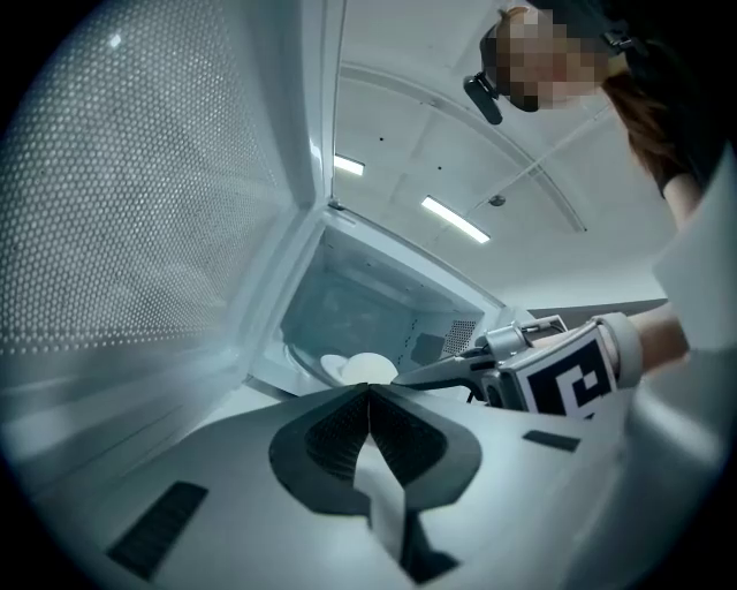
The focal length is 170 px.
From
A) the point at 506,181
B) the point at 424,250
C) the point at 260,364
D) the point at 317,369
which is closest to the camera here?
the point at 260,364

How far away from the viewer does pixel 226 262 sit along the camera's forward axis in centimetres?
8.9

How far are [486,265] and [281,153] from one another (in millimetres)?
4688

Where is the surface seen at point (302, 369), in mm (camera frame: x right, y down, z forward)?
(-78, 85, 190)

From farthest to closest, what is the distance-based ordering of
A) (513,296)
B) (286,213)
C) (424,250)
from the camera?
(513,296) > (424,250) > (286,213)

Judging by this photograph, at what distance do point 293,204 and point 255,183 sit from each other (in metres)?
0.053

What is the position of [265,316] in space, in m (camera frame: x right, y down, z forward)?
(-0.103, 0.019, 0.159)

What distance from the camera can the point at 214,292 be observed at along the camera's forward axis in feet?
0.288

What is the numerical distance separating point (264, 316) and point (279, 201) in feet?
0.352

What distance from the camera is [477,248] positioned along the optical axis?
373.2 centimetres

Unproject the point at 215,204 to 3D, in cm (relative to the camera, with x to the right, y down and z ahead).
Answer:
(-7.3, -4.5, 6.2)

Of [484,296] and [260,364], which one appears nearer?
[260,364]

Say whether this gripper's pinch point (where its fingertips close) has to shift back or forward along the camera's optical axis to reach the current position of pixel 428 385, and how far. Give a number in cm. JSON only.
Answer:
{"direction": "forward", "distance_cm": 3.3}

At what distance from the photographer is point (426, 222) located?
12.866 ft

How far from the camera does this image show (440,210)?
2.391 m

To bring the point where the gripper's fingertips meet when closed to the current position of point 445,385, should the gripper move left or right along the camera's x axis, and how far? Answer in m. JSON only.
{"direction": "right", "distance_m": 0.060}

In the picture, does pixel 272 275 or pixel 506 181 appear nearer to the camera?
pixel 272 275

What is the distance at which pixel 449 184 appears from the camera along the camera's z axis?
2.694 metres

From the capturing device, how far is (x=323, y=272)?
427mm

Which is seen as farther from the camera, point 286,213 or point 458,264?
point 458,264

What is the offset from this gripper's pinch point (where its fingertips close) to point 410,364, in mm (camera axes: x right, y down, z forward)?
(94, 110, 288)

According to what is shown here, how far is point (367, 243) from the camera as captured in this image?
214 mm

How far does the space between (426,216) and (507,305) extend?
410.1 cm

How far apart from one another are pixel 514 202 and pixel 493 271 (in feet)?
5.377

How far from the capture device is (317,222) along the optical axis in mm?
191

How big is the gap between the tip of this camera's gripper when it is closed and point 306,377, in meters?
0.117

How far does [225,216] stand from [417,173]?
367.6 cm
